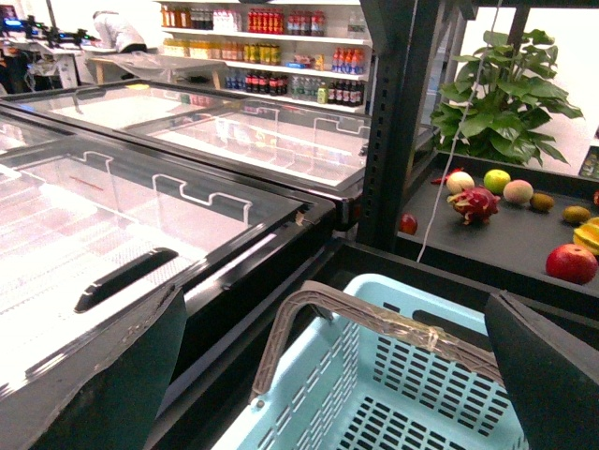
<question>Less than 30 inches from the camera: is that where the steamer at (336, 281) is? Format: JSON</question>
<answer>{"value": null}</answer>
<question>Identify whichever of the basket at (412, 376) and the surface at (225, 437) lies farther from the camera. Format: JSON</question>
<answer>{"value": "basket at (412, 376)"}</answer>
